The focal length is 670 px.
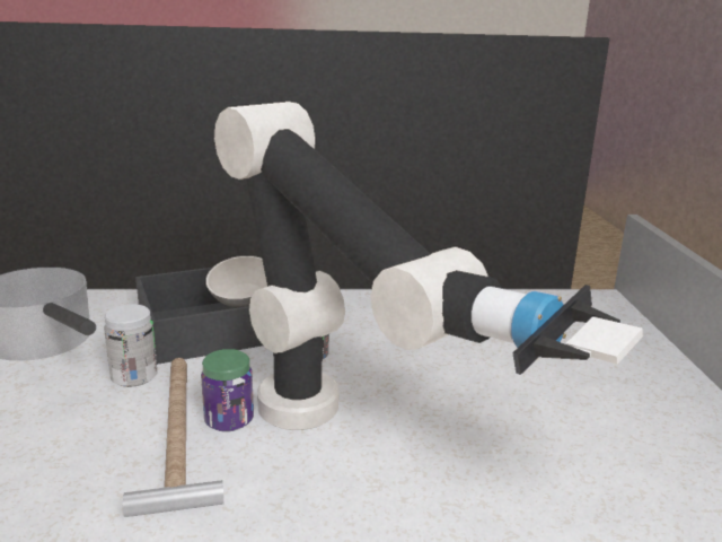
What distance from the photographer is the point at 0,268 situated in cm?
160.8

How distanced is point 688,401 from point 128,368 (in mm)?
843

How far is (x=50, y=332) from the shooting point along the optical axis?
1078 mm

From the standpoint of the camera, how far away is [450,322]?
0.668 meters

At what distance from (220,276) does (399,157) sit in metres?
0.571

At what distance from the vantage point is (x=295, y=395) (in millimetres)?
927

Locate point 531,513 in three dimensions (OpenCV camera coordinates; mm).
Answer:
(199, 282, 785)

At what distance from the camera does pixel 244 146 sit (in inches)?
32.74

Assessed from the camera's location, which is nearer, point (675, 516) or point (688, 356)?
point (675, 516)

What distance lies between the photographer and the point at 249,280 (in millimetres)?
1219

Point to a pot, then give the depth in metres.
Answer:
(37, 322), 1.061 metres

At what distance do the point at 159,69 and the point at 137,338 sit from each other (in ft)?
2.386

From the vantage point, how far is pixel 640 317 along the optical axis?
4.241 feet

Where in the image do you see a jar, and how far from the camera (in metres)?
(130, 346), 0.984 metres

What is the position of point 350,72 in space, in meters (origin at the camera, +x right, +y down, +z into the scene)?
(-0.024, -0.438, 1.491)

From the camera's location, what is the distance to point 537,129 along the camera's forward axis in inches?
61.61

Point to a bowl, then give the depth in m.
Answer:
(237, 280), 1.217 m

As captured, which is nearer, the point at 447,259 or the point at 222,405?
the point at 447,259

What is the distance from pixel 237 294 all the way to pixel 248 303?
0.068 metres

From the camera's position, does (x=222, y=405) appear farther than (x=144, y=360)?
No
